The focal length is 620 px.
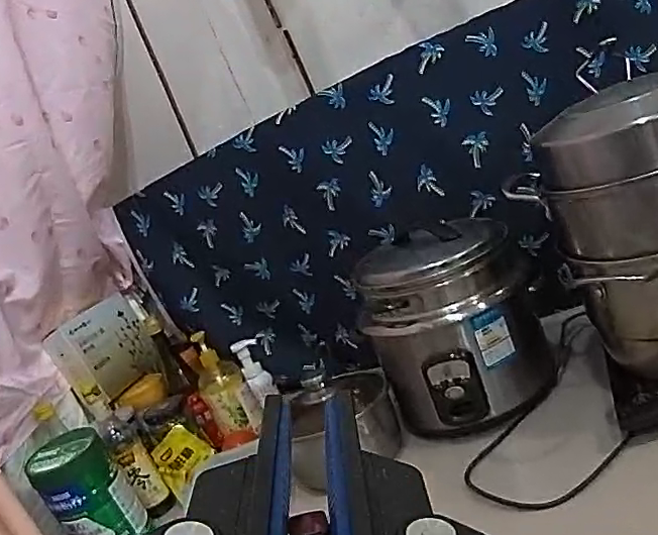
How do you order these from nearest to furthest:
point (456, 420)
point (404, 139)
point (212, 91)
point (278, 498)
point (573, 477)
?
point (278, 498), point (573, 477), point (456, 420), point (404, 139), point (212, 91)

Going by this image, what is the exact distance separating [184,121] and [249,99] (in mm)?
155

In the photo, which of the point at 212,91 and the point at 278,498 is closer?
the point at 278,498

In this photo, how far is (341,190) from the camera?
107.1cm

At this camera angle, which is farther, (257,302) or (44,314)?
(257,302)

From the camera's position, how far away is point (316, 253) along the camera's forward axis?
44.89 inches

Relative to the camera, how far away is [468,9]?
3.320 ft

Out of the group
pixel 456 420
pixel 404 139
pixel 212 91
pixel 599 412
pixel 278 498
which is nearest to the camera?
pixel 278 498

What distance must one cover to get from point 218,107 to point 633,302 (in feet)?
2.876

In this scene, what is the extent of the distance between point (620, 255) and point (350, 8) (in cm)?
69.9

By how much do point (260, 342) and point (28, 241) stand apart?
1.663 feet

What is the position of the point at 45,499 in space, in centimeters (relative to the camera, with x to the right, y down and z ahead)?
(-39.4, 32.7, 77.1)

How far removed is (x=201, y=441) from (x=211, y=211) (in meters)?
0.430

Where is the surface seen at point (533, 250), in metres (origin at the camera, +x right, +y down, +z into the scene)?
(0.344, -0.027, 1.015)

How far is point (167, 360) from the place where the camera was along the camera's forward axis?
1.101 metres

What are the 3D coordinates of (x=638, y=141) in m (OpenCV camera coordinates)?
(0.308, -0.124, 0.560)

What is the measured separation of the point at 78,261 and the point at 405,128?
647 mm

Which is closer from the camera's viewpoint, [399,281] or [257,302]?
[399,281]

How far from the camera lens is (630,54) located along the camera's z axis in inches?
33.44

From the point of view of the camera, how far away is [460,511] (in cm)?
68.5

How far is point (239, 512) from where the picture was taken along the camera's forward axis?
0.284ft

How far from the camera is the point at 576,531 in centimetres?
56.0

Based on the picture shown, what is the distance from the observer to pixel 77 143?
1.118 metres
